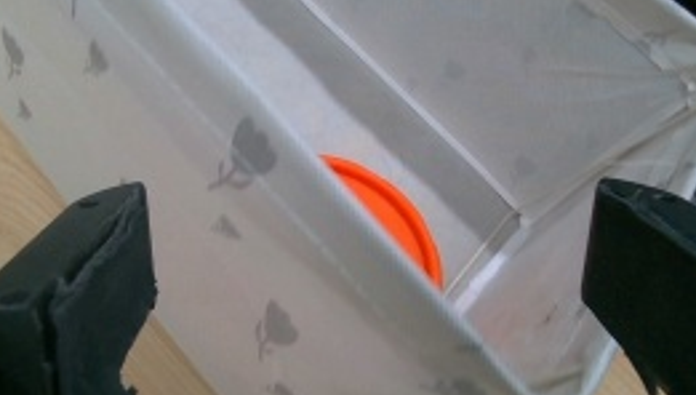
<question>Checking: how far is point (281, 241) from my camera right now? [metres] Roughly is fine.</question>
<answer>About 0.19 metres</answer>
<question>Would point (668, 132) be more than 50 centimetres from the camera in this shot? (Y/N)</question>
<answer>N</answer>
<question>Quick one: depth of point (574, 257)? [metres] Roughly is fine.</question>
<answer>About 0.29 metres</answer>
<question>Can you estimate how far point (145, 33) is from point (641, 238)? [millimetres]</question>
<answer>About 164 millimetres</answer>
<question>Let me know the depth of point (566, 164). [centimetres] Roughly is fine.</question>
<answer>About 42 centimetres</answer>
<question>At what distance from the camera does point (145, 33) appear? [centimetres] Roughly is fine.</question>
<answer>About 19 centimetres</answer>
